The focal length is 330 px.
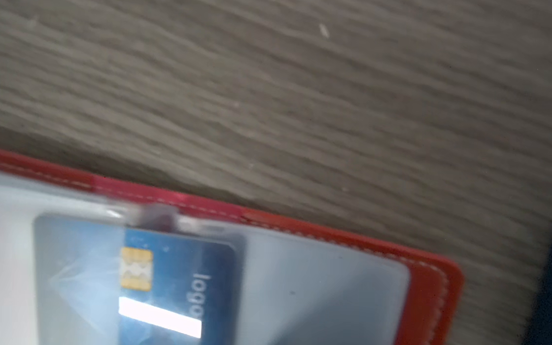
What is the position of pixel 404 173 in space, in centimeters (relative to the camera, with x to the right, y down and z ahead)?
(3.2, 0.0, 8.3)

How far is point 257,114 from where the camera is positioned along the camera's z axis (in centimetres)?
8.6

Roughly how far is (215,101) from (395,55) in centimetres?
4.5

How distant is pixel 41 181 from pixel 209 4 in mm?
66

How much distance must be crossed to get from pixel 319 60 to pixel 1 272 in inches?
4.09

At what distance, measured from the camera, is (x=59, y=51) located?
0.091 metres

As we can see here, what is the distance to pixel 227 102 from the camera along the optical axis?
0.087m

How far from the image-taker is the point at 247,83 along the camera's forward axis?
0.280ft

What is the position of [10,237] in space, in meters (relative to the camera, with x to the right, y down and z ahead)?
(-0.074, 0.017, 0.092)

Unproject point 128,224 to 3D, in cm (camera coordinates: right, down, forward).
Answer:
(-4.0, 1.3, 8.9)

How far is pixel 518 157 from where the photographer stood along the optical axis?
7.8 cm

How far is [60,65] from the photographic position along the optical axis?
3.62 inches

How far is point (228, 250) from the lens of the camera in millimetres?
87

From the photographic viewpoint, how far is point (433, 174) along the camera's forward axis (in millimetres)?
82

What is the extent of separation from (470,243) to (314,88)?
5.4 centimetres

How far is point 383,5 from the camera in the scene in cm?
7.8

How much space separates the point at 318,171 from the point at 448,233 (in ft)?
0.119

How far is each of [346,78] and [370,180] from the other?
0.024 metres
